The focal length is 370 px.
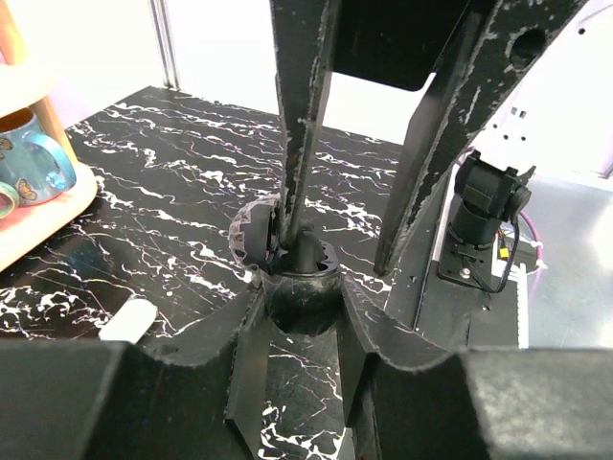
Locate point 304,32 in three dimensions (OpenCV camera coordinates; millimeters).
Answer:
(-1, -52, 97)

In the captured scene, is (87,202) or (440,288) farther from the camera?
(87,202)

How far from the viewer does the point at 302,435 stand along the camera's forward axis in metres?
0.359

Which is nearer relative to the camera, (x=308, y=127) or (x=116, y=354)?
(x=116, y=354)

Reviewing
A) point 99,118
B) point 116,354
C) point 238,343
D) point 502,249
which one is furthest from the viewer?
point 99,118

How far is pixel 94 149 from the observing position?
70.2cm

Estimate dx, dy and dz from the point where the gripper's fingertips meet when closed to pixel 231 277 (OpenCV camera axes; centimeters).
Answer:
(-10.0, 3.9, 34.7)

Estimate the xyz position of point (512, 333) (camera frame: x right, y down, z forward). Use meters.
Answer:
(0.249, 0.122, 0.450)

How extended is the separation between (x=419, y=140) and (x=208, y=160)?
2.046 feet

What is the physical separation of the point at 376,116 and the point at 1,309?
722 millimetres

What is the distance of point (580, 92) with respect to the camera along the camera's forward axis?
65.3 centimetres

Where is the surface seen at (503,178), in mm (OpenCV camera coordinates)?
(236, -66, 448)

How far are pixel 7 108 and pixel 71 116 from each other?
1.262ft

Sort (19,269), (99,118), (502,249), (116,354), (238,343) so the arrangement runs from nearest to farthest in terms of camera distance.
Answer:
(116,354) < (238,343) < (19,269) < (502,249) < (99,118)

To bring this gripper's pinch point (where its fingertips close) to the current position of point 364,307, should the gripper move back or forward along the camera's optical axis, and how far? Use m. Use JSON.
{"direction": "back", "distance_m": 0.043}

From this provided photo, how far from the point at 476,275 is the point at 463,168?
148 millimetres

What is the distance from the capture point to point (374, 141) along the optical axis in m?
0.772

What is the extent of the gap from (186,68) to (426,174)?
38.36 inches

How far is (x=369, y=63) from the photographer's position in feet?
0.459

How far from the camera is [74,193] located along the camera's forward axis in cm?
56.0

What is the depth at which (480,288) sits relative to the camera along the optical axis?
0.498 meters

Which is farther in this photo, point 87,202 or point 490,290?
point 87,202

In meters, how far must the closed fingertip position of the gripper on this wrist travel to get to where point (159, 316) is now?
0.354

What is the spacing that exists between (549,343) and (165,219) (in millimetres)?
546

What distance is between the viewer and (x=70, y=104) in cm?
74.9

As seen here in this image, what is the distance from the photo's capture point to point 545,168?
0.727m

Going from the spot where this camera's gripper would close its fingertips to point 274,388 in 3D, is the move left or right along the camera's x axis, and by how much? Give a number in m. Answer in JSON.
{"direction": "left", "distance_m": 0.033}
